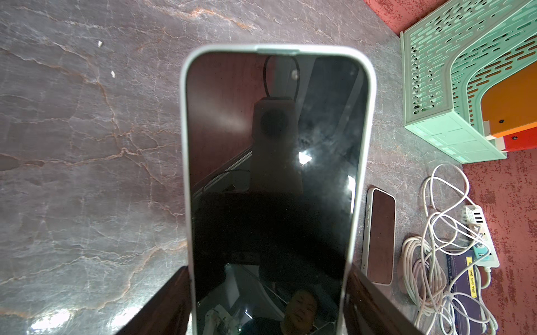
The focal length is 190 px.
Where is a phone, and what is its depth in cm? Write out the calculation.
Location: (301, 182)
Edges: (184, 189), (361, 189)
Size in the image = 361 - 184 = 177 px
True size: about 7.5 cm
Distance from the camera = focal length * true size / size in the image = 190 * 7.5 / 177 = 8.1 cm
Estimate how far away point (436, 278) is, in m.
0.391
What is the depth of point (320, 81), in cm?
7.1
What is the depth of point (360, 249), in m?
0.321
